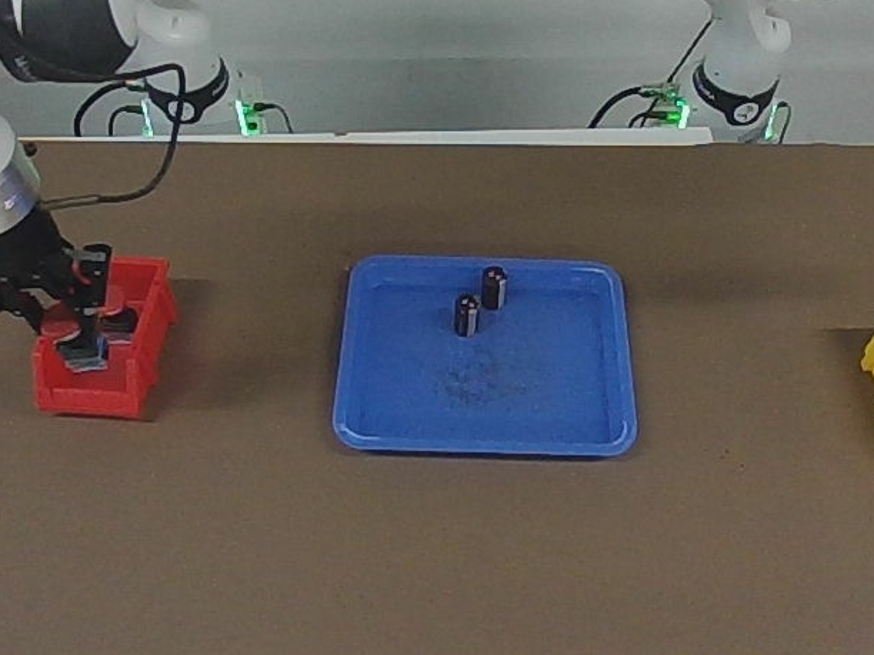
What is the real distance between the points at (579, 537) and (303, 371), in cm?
36.4
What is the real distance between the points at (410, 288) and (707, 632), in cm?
51.6
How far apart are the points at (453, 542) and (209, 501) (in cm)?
26.3
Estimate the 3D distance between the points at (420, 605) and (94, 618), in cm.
31.9
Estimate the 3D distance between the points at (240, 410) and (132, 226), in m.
0.323
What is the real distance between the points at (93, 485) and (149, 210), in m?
0.396
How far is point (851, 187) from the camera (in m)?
1.207
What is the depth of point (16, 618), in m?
0.857
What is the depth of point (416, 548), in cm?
90.4
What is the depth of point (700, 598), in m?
0.879
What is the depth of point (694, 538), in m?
0.918
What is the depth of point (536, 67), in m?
1.929
